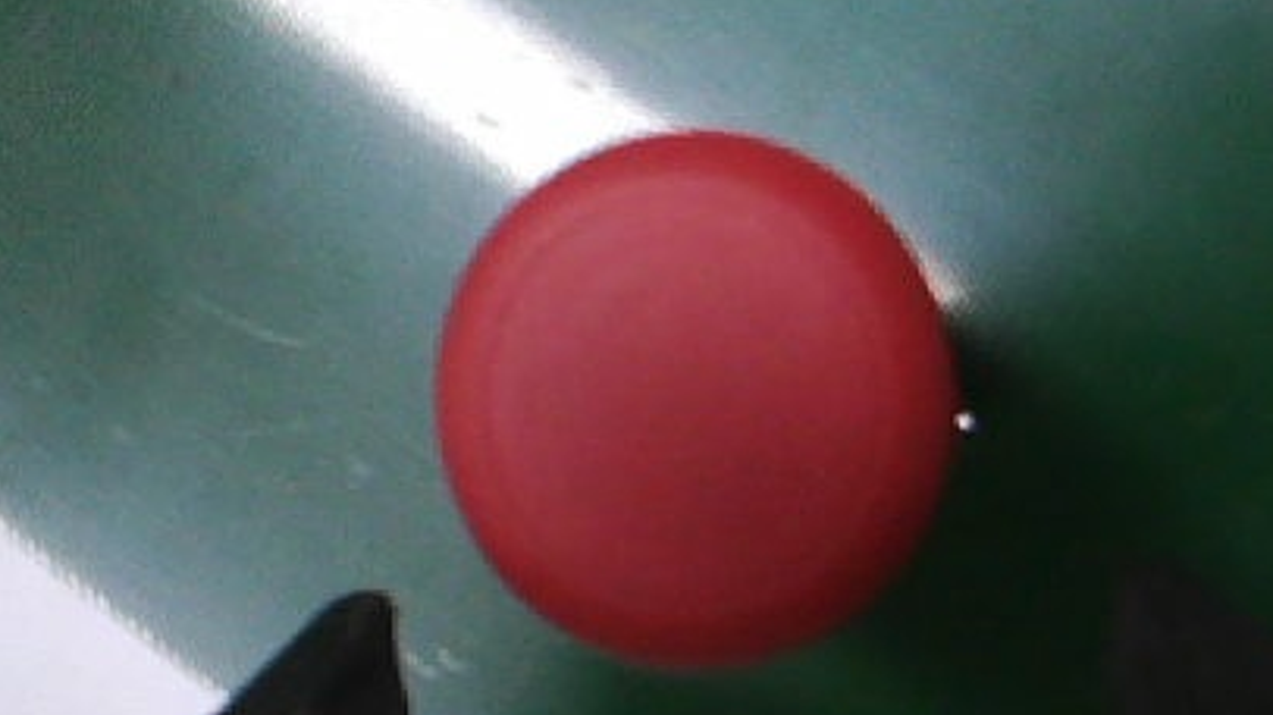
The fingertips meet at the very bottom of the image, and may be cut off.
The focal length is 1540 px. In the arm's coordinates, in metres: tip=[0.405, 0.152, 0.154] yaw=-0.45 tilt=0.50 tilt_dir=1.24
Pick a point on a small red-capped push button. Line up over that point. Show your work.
Small red-capped push button: at (697, 393)
Going straight down, the gripper lands at: (778, 701)
Gap right in the picture ≈ -0.004 m
Gap up in the picture ≈ 0.022 m
Picture right, in the arm's axes = (cos(yaw), sin(yaw)) = (cos(-0.45), sin(-0.45)) = (0.900, -0.435)
Picture up, in the arm's axes = (-sin(yaw), cos(yaw)) = (0.435, 0.900)
Move = gap right × picture right + gap up × picture up = -0.004 × (0.900, -0.435) + 0.022 × (0.435, 0.900) = (0.006, 0.022) m
New position = tip + move = (0.405, 0.152) + (0.006, 0.022) = (0.411, 0.174) m
Length of the move = √(0.006² + 0.022²) = 0.023 m
Lined up already (within 0.02 m)? 0.023 ≥ 0.02, so no
